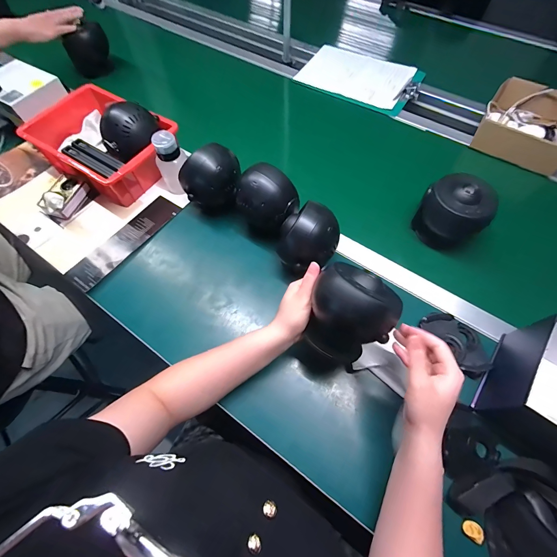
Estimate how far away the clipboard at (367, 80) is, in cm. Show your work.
Opposite edges: (312, 56), (414, 94)
True size ≈ 30.3 cm
Size in the image = √((414 - 312)² + (94 - 56)²) = 109 px
Focal length ≈ 290 px
Depth = focal length × true size / size in the image = 290 × 30.3 / 109 = 80.6 cm
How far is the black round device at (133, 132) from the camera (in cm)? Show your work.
Opposite edges: (140, 105), (110, 154)
True size ≈ 12.2 cm
Size in the image = √((140 - 110)² + (154 - 105)²) = 57 px
Depth = focal length × true size / size in the image = 290 × 12.2 / 57 = 62.1 cm
